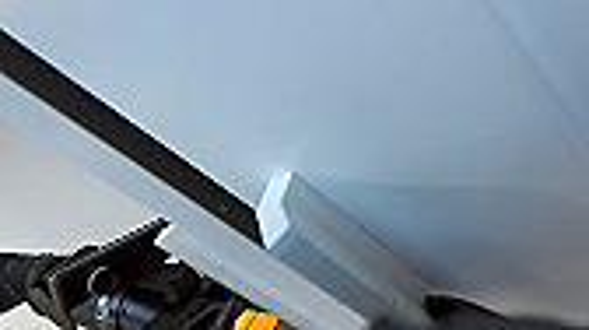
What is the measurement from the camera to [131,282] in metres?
0.239

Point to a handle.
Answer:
(334, 236)
